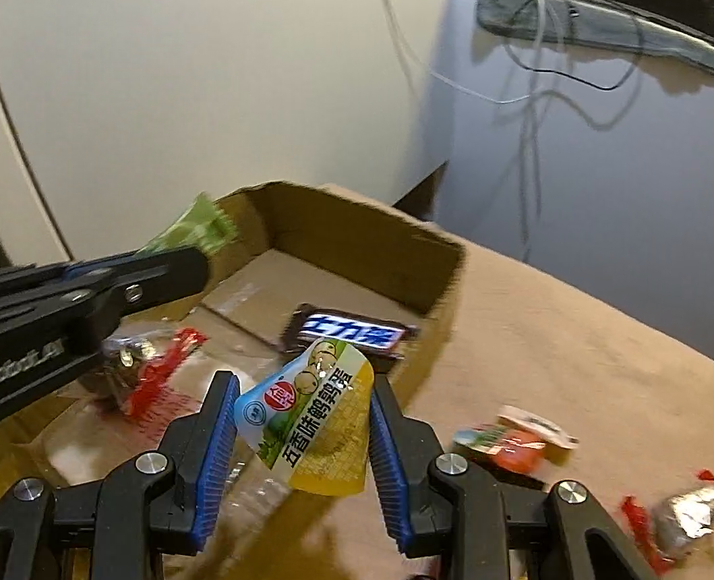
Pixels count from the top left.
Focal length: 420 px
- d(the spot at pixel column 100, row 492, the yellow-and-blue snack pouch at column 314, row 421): 6 cm
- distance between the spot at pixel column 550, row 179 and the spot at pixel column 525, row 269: 41 cm
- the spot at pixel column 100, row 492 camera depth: 6 cm
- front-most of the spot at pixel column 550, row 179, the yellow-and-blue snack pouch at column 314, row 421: The yellow-and-blue snack pouch at column 314, row 421
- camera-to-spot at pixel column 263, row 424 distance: 10 cm
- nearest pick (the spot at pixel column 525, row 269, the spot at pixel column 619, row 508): The spot at pixel column 619, row 508
